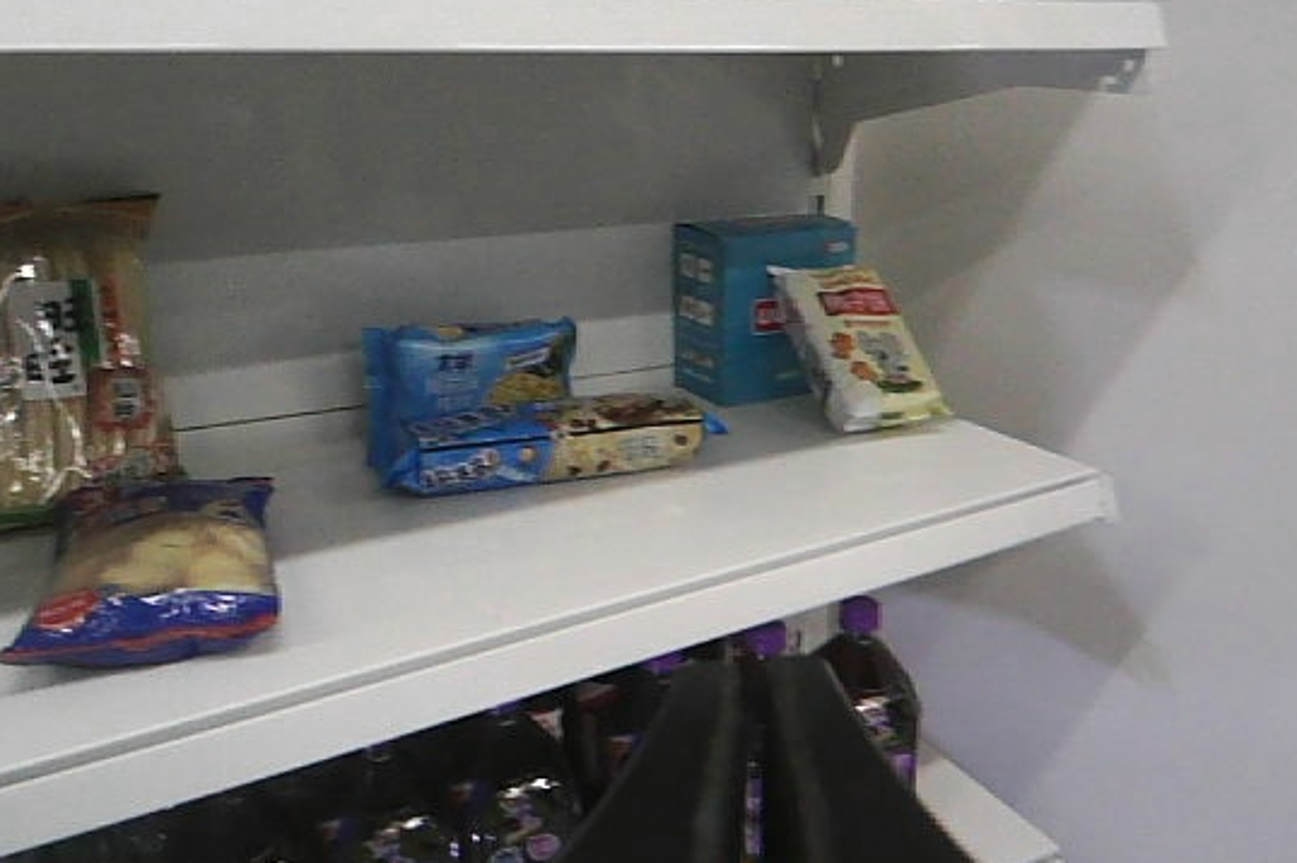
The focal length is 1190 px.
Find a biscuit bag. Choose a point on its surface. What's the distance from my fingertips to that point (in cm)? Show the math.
Where the fingertips would meet: pixel (748, 753), depth ≈ 12.0 cm
Biscuit bag: pixel (68, 403), depth ≈ 71.7 cm
Forward = object depth − fingertip depth = 71.7 − 12.0 = 59.7 cm
Right of the fingertips ≈ -40.6 cm
Down from the fingertips ≈ -6.3 cm
Distance = √(forward² + right² + down²) = √(59.7² + (-40.6)² + (-6.3)²) = 72.5 cm
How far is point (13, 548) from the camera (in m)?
0.693
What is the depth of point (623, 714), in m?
0.806
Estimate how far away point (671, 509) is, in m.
0.771
